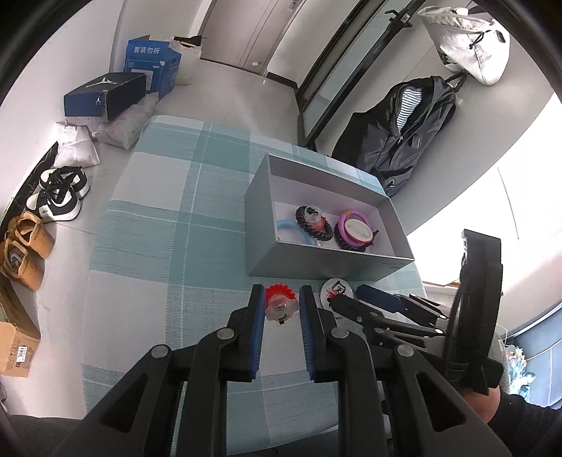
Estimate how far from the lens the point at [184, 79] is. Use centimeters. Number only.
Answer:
106.5
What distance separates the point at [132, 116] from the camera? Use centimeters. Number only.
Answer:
62.2
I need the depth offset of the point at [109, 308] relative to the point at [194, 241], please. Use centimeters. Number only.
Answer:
-6.5
